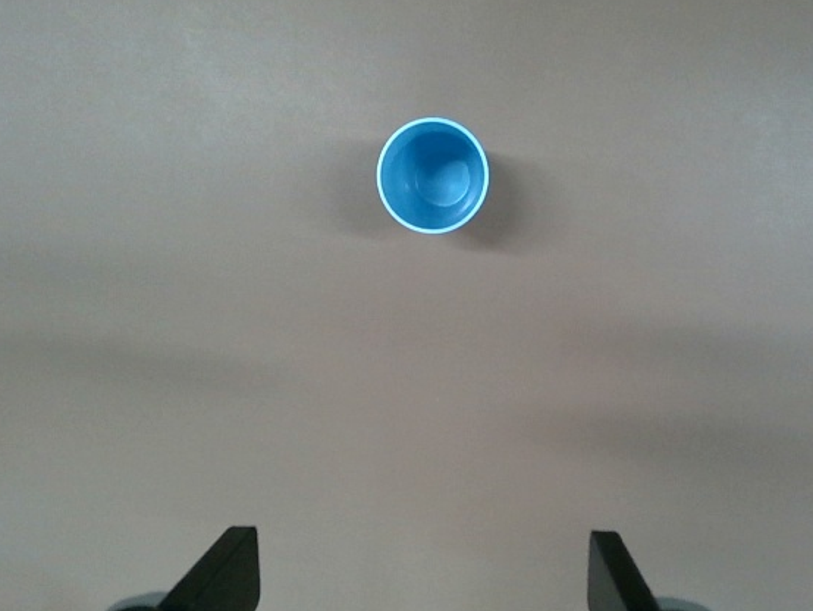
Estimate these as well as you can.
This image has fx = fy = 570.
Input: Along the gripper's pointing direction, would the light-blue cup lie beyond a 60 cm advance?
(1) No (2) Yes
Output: (1)
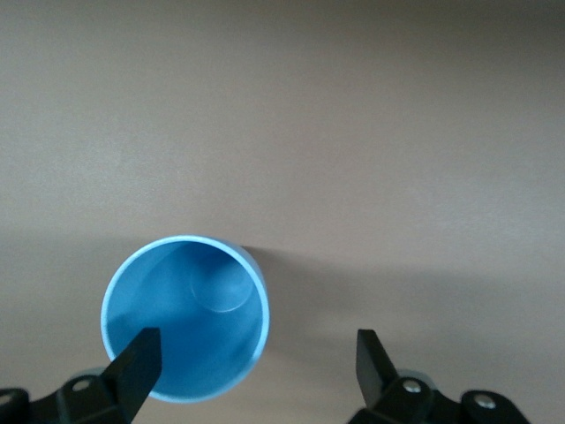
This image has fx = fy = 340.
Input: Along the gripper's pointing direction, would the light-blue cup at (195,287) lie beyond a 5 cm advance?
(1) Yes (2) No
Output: (1)
